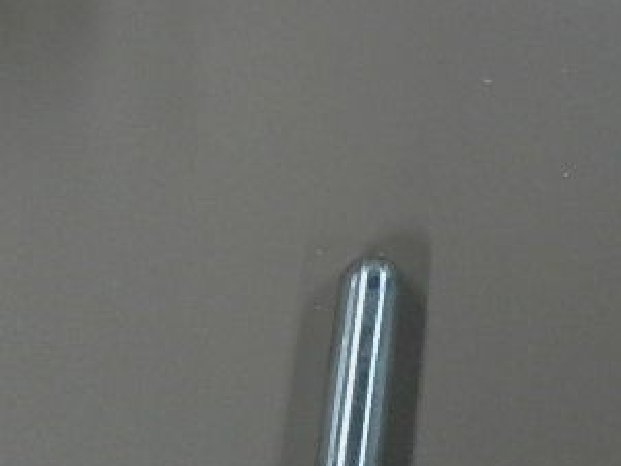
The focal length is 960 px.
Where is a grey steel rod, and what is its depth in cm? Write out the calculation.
Location: (372, 283)
Opposite edges: (325, 422), (384, 430)
Span in the image = √((384 − 325)² + (430 − 422)²) = 60 px
Real span ≈ 2.2 cm
Distance = focal length × real span / span in the image = 960 × 2.2 / 60 = 35.2 cm
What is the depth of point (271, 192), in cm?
36.8
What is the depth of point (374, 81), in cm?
38.1
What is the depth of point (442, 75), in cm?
38.5
